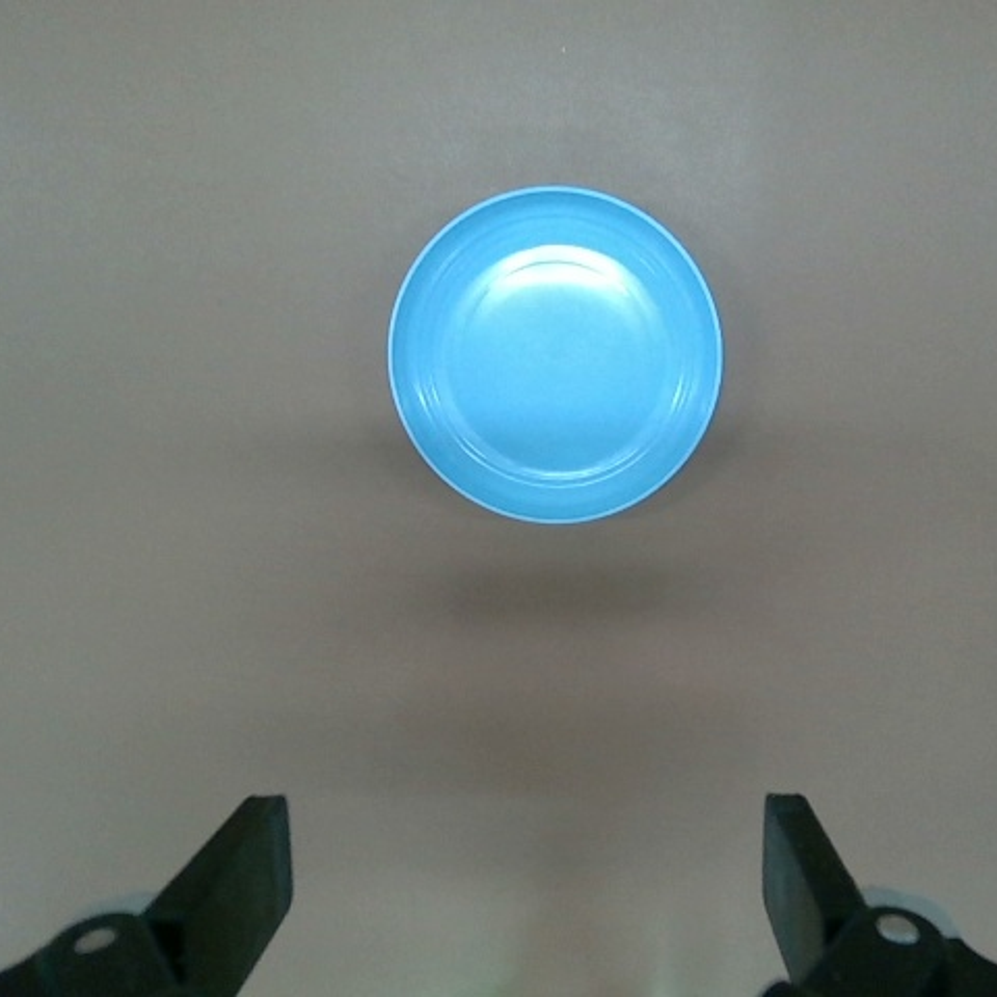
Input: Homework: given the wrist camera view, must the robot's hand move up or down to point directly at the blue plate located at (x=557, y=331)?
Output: up
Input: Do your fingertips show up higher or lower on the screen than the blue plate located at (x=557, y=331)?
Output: lower
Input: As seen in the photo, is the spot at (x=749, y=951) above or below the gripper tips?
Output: below
